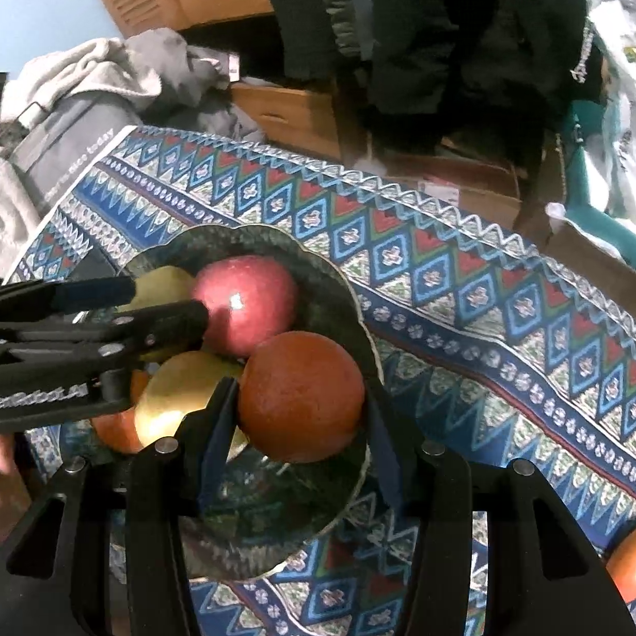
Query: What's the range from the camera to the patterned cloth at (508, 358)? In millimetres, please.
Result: Approximately 154 mm.
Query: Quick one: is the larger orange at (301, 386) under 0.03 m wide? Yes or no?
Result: No.
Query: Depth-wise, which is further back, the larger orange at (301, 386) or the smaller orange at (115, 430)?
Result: The smaller orange.
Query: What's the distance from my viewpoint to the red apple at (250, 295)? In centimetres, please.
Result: Approximately 17.0 cm.
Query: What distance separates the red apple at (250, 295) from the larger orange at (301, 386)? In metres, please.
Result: Approximately 0.084 m.
